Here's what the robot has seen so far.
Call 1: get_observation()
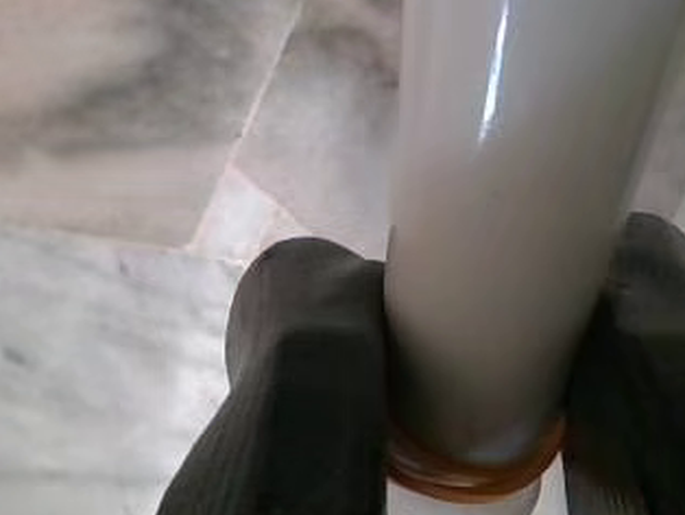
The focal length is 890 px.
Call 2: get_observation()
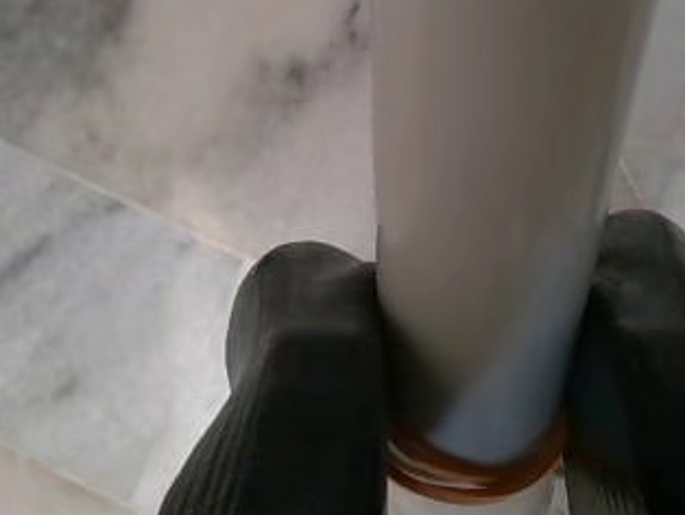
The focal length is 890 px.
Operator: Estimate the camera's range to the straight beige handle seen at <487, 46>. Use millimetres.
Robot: 62
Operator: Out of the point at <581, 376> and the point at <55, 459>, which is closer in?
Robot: point at <581, 376>
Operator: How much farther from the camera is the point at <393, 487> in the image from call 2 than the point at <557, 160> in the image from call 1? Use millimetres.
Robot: 22
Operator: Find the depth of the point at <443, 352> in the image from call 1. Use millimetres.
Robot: 80
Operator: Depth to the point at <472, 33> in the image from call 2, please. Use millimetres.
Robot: 62
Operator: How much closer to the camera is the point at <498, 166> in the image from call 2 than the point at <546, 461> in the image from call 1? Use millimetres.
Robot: 26
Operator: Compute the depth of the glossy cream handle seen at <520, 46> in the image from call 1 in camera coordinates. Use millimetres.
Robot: 60
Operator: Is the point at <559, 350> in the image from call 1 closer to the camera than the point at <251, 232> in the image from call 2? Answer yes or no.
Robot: Yes.
